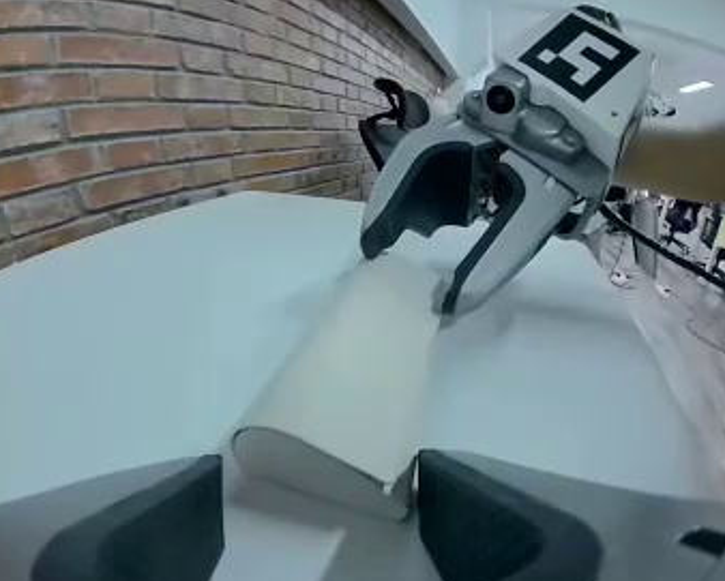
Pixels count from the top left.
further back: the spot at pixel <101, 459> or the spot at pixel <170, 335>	spot at pixel <170, 335>
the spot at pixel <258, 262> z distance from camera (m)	0.295
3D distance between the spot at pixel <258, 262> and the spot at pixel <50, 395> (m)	0.204
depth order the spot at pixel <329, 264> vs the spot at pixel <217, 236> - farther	spot at pixel <217, 236>
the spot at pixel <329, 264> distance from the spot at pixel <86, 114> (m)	0.460
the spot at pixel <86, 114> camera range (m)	0.359
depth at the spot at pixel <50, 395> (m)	0.122
